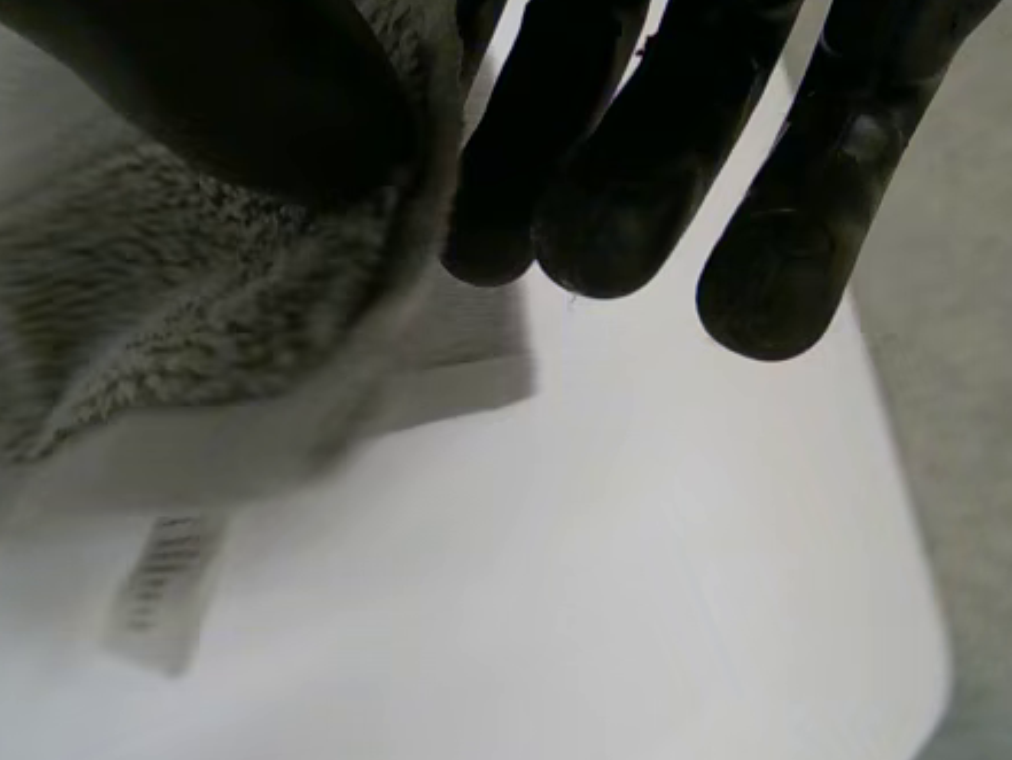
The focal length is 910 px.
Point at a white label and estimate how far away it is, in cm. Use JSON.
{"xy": [164, 591], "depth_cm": 26.4}
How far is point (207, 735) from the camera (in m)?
0.268
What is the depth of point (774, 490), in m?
0.505
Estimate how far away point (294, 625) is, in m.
0.289
